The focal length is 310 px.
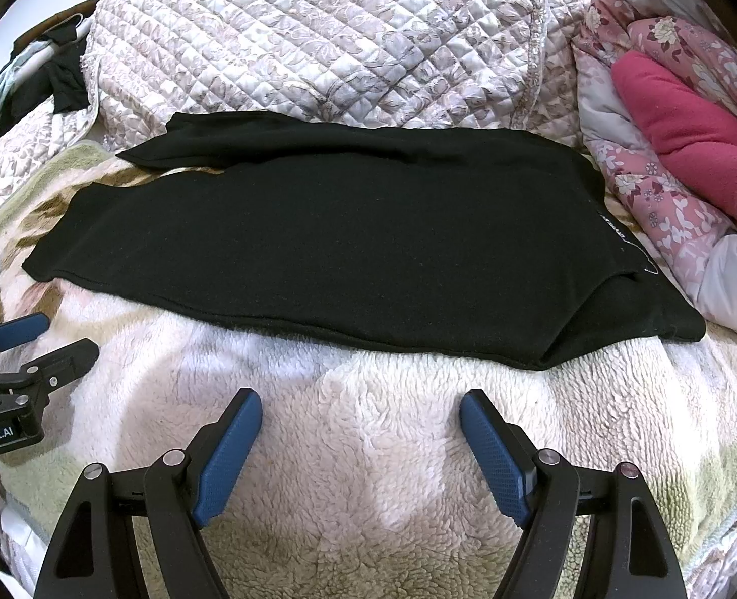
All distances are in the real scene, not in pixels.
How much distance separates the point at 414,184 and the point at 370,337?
13.9cm

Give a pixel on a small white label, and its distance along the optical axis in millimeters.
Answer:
(609, 222), 187 millimeters

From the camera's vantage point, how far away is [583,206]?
195 mm

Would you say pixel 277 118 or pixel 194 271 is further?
pixel 277 118

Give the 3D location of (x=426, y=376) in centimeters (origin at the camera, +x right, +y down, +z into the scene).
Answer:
(2.3, 3.0, 11.7)

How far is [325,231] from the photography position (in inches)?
6.76

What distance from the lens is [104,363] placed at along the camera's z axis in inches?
4.45

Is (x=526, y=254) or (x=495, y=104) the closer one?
(x=526, y=254)

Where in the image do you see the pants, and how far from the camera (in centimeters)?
(336, 248), 16.0 centimeters

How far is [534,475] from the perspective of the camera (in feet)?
0.20

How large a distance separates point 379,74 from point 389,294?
14.14 inches

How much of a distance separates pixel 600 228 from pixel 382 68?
0.33 m

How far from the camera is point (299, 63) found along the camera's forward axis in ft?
1.11

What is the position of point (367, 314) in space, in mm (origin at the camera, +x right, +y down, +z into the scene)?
(0, 6, 130)

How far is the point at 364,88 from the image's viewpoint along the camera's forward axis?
351 mm

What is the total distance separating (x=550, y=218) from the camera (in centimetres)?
17.6

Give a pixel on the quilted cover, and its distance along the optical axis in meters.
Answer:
[336, 51], 0.323 meters

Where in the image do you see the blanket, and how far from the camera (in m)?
(386, 455), 0.096 m

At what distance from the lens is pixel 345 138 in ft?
0.86

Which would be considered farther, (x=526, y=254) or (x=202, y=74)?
(x=202, y=74)

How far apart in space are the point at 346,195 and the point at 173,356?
14.6 centimetres
